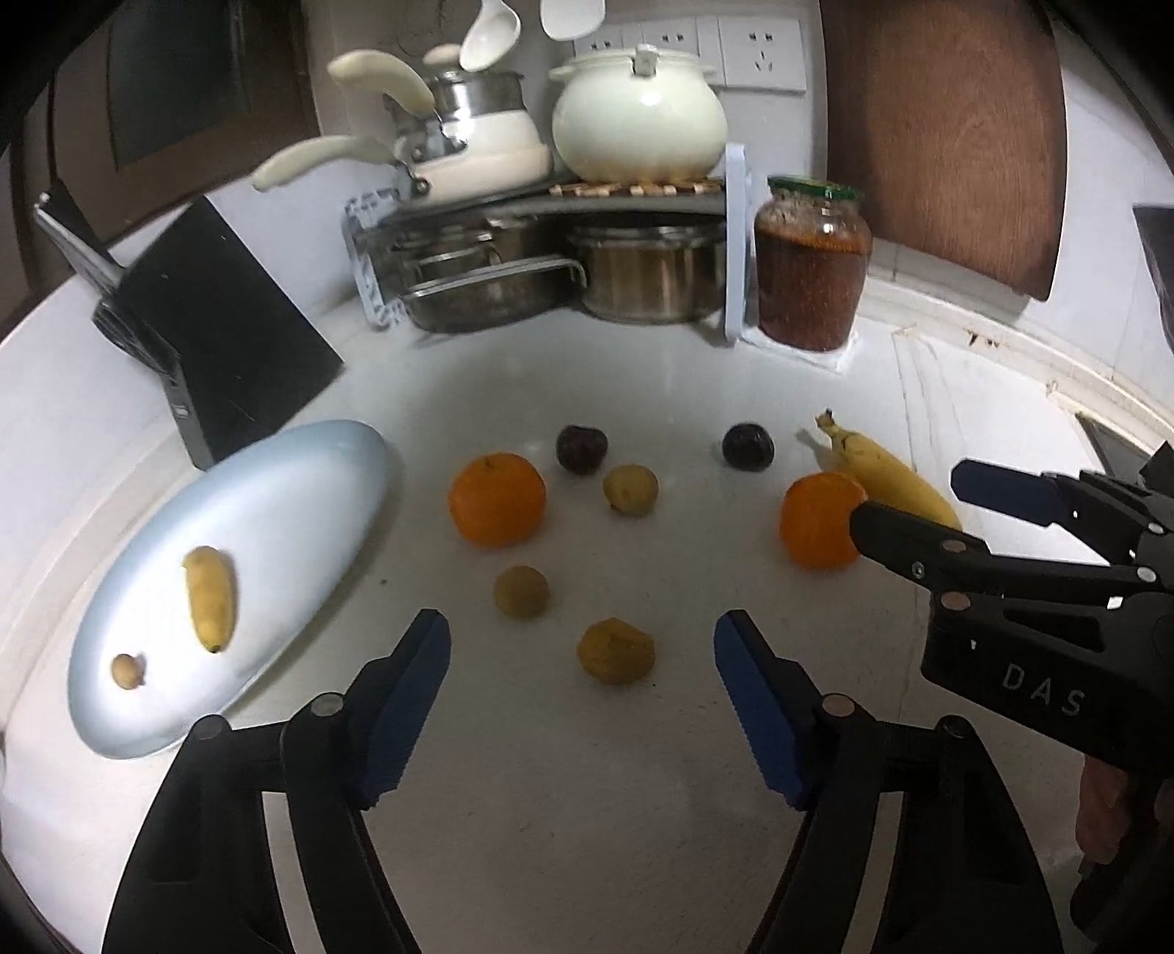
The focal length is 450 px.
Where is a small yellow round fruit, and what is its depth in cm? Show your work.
Location: (617, 654)
Opposite edges: (582, 635), (649, 671)
Apparent span = √((649 − 582)² + (671 − 635)²) = 76 px
Real span ≈ 2.8 cm
Depth = focal length × real span / apparent span = 450 × 2.8 / 76 = 16.6 cm
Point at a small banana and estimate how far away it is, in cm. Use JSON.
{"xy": [210, 571], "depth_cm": 19.4}
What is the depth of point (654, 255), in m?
0.341
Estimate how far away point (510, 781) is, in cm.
14.0
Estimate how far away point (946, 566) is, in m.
0.086
